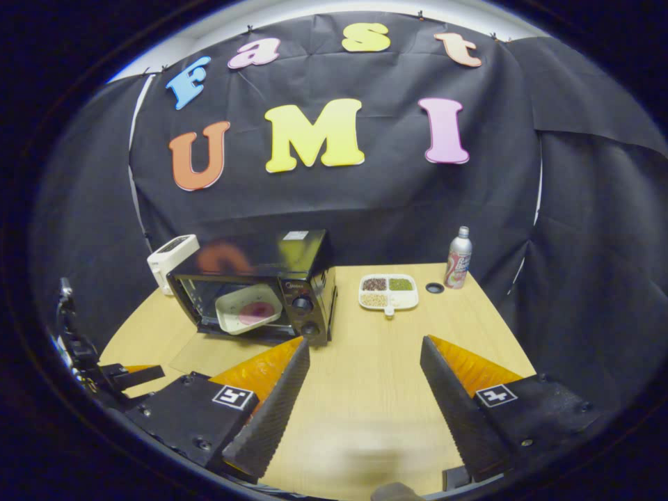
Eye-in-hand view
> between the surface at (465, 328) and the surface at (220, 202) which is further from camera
The surface at (220, 202)
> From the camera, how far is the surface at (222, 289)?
0.533m
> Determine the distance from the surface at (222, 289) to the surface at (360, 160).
0.633m
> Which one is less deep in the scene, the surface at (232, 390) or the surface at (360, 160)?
The surface at (232, 390)
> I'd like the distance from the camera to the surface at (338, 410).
0.278m
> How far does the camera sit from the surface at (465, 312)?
0.457m
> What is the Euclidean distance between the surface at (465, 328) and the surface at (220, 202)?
0.949m
